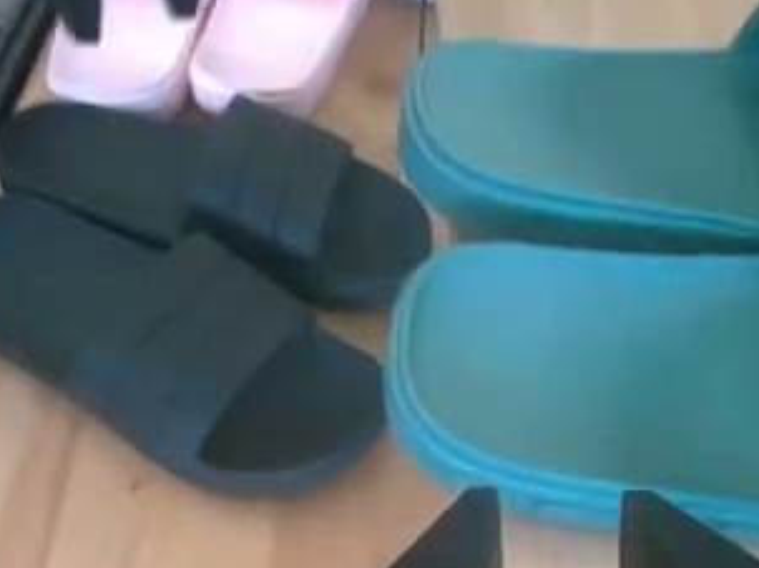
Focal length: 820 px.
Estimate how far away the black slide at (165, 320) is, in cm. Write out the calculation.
Actual size ≈ 9.4 cm
Edge pixels: (100, 417), (219, 243)
Apparent size = sqrt((219 - 100)^2 + (417 - 243)^2) = 211 px
Distance from the camera = focal length * actual size / apparent size = 820 * 9.4 / 211 = 36.5 cm
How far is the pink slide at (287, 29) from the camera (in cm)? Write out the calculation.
Actual size ≈ 9.0 cm
Edge pixels: (203, 27), (349, 31)
Apparent size = sqrt((349 - 203)^2 + (31 - 27)^2) = 146 px
Distance from the camera = focal length * actual size / apparent size = 820 * 9.0 / 146 = 50.5 cm
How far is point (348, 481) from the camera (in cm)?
39.2
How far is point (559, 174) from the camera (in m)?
0.249
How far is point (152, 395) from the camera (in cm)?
34.7
